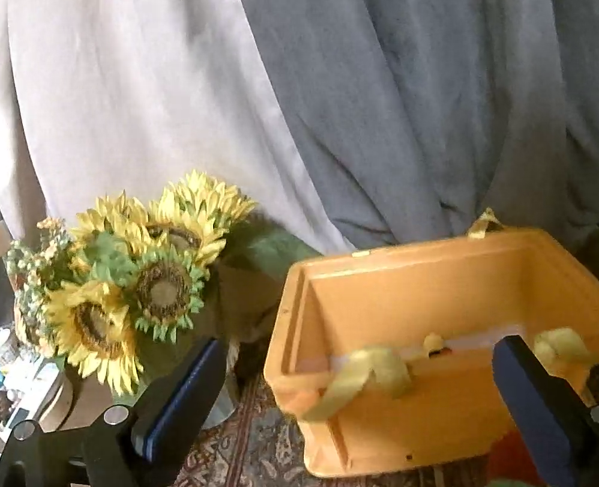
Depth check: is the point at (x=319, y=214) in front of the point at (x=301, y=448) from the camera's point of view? No.
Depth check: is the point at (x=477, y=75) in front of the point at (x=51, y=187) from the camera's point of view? Yes.
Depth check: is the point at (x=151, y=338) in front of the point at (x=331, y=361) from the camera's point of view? Yes.
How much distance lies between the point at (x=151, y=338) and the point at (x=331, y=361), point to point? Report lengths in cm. 24.8 cm.
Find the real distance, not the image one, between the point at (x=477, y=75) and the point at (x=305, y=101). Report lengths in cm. 19.7 cm.
